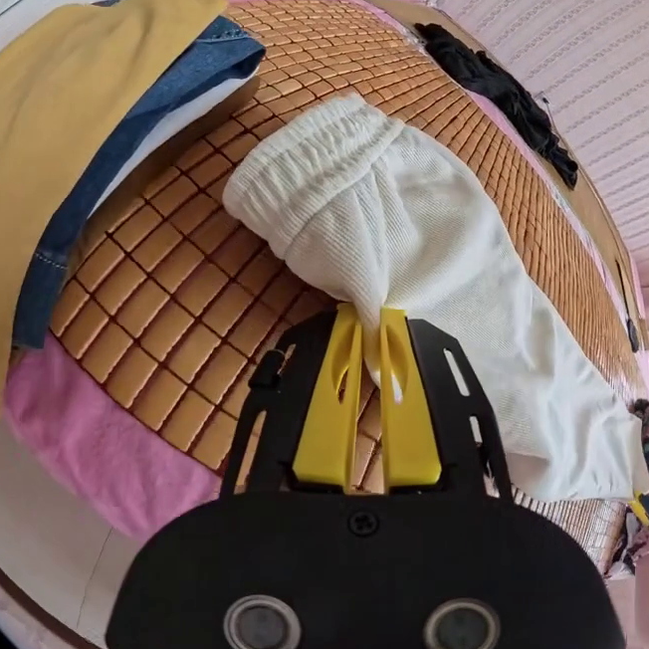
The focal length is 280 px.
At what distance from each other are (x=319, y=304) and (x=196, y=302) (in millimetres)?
105

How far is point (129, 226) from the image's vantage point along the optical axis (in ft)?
0.655

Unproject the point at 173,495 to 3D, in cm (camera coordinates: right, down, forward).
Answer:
(-12.1, 13.1, 18.2)

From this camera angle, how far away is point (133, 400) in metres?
0.183

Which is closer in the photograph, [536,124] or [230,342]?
[230,342]

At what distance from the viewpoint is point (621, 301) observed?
0.818 meters

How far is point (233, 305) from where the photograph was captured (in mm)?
225

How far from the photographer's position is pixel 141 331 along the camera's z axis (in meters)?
0.193

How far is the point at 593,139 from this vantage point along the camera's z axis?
97.0 centimetres

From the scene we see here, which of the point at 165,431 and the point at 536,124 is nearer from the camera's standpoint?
the point at 165,431

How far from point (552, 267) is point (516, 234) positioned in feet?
0.540

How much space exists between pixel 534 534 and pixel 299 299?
0.752ft

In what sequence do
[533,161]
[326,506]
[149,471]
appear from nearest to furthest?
[326,506] → [149,471] → [533,161]

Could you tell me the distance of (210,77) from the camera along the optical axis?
6.79 inches

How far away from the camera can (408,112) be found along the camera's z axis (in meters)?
0.393

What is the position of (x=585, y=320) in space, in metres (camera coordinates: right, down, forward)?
(0.699, 0.002, 0.539)

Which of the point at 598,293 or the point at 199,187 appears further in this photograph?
the point at 598,293

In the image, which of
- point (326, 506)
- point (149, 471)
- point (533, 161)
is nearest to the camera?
point (326, 506)

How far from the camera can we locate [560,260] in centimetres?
53.7

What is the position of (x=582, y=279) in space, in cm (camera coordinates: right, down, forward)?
(76.2, -12.4, 59.0)

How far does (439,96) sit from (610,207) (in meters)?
1.976

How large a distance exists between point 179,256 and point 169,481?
17.5 centimetres

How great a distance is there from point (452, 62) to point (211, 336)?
37.08 inches
